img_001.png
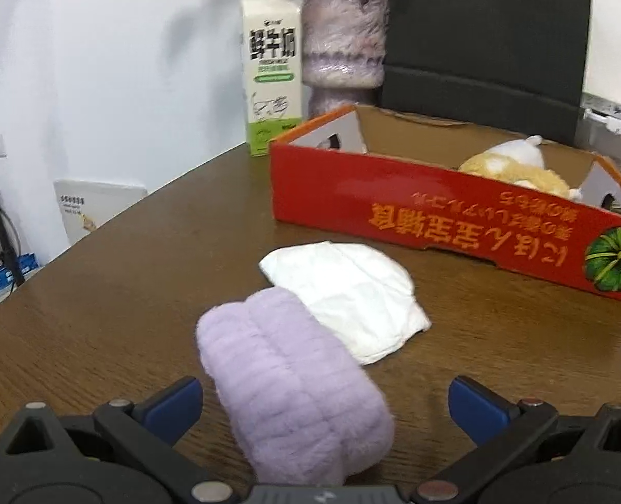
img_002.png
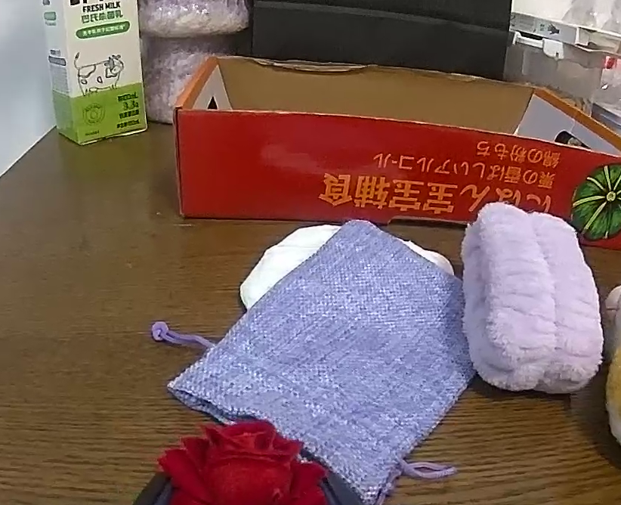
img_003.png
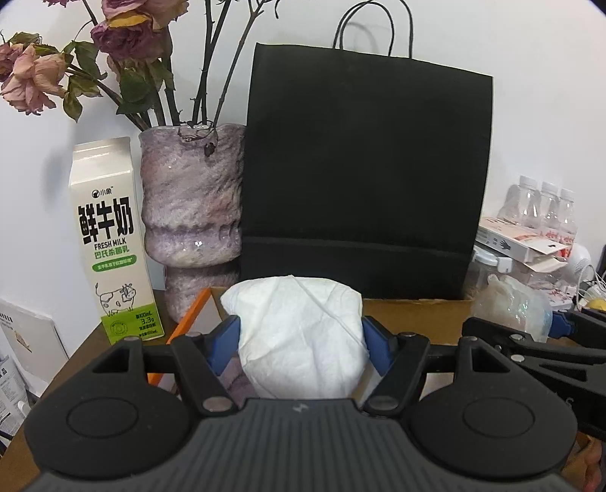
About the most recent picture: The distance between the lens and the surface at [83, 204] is 21cm.
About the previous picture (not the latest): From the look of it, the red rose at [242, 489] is 12cm from the camera.
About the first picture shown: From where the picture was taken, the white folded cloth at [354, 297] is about 23cm away.
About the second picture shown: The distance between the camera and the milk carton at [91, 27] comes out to 45cm.
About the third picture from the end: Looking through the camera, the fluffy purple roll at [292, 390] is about 13cm away.
